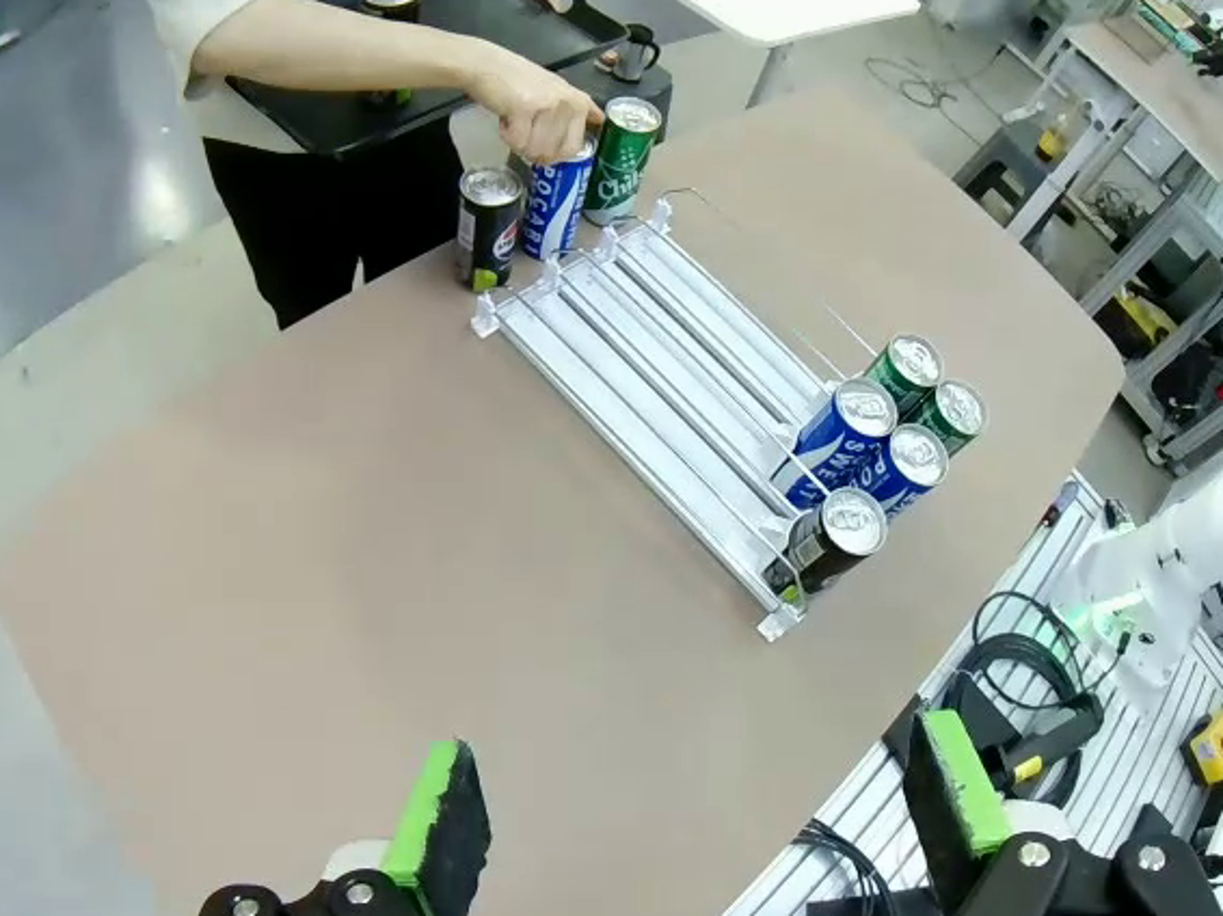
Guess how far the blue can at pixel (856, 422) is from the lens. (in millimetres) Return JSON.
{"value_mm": 551}
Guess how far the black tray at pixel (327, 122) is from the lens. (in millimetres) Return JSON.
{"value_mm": 586}
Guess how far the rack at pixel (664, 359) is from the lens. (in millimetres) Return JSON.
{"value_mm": 702}
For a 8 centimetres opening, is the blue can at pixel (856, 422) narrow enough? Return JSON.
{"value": true}
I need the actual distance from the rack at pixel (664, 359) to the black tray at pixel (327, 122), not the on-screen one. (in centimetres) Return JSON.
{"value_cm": 37.3}
